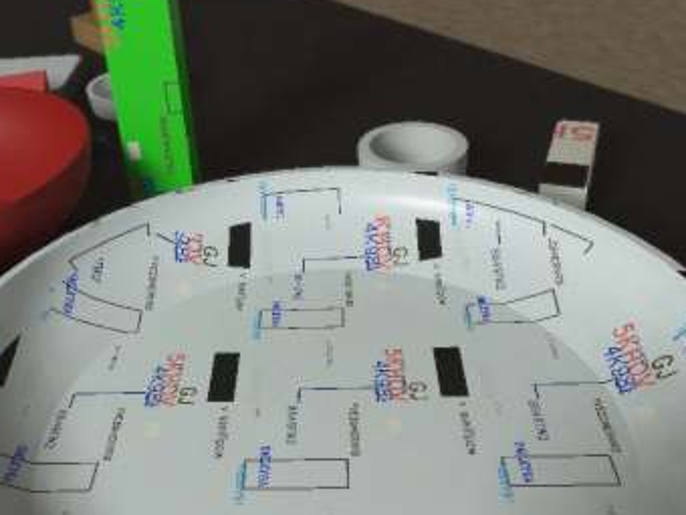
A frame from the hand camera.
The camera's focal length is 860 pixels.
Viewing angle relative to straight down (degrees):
57
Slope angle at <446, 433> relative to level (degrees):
0
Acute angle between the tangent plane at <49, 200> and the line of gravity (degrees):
7
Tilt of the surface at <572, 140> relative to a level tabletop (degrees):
0
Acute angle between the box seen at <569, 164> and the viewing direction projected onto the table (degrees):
19
